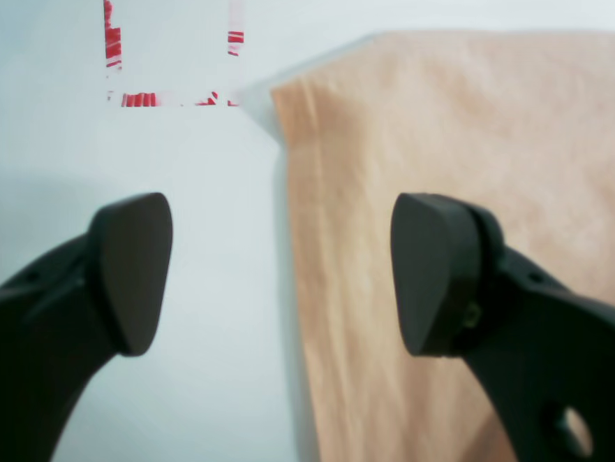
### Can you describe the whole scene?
A tan cloth lies on a pale bluish-white surface, covering much of the right side of the view. Two dark gripper fingers reach in from the lower left and lower right, with the cloth's left edge running between them. Near the top left, worn bits of red and white marking form part of a rectangular outline on the surface.

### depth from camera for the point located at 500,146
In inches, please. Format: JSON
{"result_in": 8.5}

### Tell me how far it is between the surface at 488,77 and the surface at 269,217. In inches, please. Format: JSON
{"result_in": 5.7}

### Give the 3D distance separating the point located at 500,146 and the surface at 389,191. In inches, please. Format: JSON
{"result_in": 2.6}

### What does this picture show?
A gripper's two dark fingers are over a pale surface with a tan cloth lying on it.

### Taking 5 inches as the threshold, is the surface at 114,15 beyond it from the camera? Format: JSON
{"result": true}

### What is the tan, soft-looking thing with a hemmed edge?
It looks like a piece of cloth, possibly a towel.

